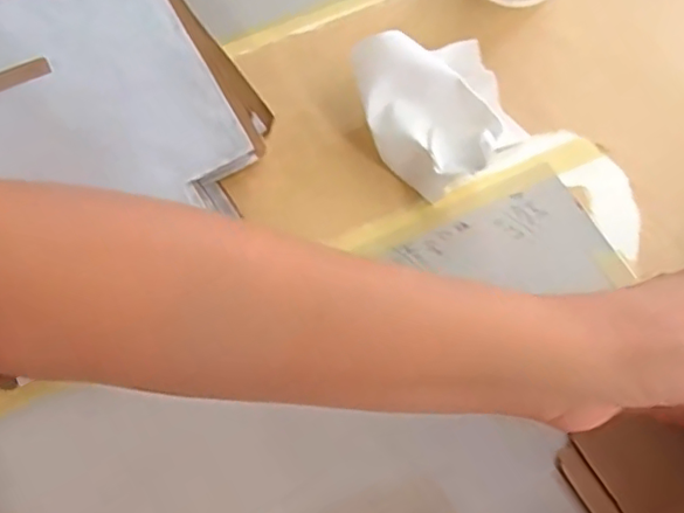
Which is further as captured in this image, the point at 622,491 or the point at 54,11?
the point at 54,11

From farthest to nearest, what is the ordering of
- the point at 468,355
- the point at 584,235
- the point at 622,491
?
1. the point at 584,235
2. the point at 622,491
3. the point at 468,355

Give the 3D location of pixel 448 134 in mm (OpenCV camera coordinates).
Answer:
(63, -72, 398)

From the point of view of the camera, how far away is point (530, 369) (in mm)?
240

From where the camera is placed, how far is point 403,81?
1.305 feet

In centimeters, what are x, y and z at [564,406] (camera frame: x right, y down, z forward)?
(8.2, 5.6, 25.1)

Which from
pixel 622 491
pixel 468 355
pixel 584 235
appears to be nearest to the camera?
pixel 468 355

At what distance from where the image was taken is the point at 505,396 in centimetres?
24.9

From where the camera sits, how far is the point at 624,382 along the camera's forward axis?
0.238 m

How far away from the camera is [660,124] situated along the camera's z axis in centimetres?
44.1

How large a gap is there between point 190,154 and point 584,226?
236mm

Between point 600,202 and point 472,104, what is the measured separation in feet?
0.323

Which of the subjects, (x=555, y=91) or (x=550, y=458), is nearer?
(x=550, y=458)

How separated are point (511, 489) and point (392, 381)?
0.424 feet

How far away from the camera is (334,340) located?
0.245 meters

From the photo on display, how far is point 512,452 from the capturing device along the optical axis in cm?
34.0

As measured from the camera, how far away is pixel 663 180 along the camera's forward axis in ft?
1.389

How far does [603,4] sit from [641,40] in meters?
0.036

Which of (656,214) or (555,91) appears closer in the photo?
(656,214)

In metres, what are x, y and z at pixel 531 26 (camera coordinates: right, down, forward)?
(0.132, -0.160, 0.468)

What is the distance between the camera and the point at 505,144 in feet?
1.386

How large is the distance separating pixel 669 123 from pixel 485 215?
146mm

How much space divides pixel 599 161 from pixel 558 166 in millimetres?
26
